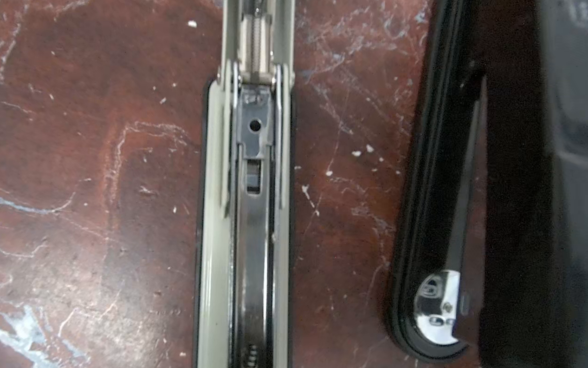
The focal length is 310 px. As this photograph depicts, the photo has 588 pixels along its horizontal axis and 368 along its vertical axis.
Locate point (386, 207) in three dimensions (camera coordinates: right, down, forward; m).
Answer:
(0.039, 0.010, 0.144)

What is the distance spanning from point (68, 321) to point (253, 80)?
112mm

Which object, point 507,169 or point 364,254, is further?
point 364,254

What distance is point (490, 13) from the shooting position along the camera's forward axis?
0.132m

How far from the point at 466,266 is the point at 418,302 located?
0.024 m

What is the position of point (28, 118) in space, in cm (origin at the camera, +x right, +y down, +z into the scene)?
(-10.4, -2.4, 11.1)

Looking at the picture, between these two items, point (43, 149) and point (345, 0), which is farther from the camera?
point (345, 0)

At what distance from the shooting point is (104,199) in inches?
4.57

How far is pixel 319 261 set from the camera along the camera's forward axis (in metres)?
0.135

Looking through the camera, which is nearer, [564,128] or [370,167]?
[564,128]

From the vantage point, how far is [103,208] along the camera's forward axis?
11.6 cm

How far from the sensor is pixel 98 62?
0.119 m

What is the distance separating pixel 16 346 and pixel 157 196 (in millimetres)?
78

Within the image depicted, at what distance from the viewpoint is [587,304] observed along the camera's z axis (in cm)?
8.7

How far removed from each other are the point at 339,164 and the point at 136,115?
86mm

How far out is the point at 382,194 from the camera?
0.472ft

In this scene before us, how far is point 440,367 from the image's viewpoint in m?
0.145

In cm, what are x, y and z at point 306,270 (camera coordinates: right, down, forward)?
(0.4, 3.5, 13.4)

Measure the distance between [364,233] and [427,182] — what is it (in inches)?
1.24

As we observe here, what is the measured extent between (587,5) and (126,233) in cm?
17.1

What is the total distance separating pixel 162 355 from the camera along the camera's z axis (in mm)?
117
